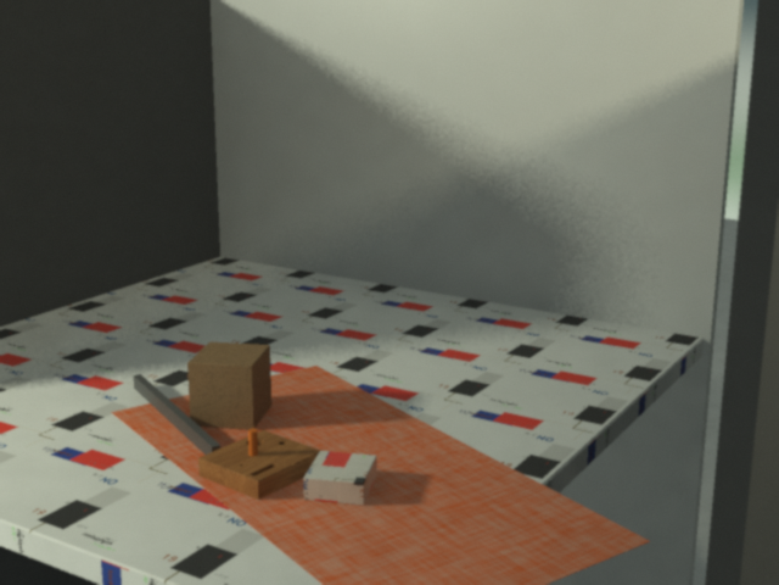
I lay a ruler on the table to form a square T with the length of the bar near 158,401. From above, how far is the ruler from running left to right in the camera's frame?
31 degrees
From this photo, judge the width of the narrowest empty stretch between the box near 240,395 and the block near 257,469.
4.8 cm
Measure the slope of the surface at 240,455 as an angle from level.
0 degrees
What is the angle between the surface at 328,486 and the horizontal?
89 degrees
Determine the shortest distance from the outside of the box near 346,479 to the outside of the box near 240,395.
13.4 cm
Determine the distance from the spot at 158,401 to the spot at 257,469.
24.2 cm
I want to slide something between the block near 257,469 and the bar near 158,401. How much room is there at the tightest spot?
1.2 cm
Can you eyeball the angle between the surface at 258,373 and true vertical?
0 degrees
